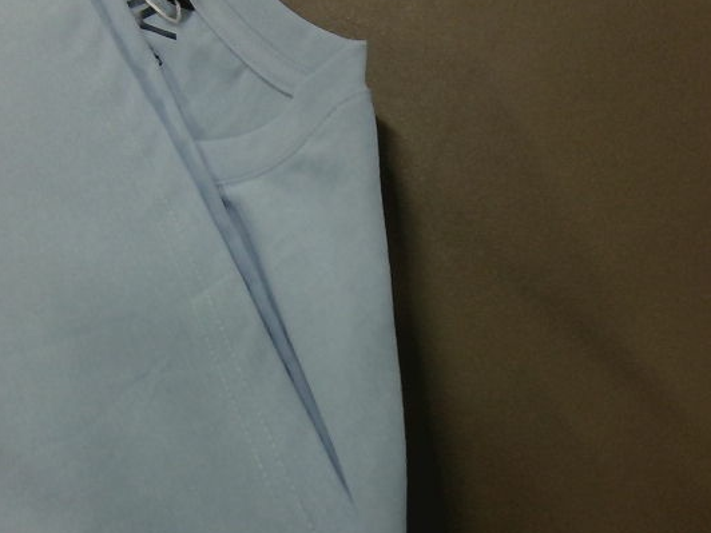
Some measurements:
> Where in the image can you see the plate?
This image doesn't seem to have a plate in it.
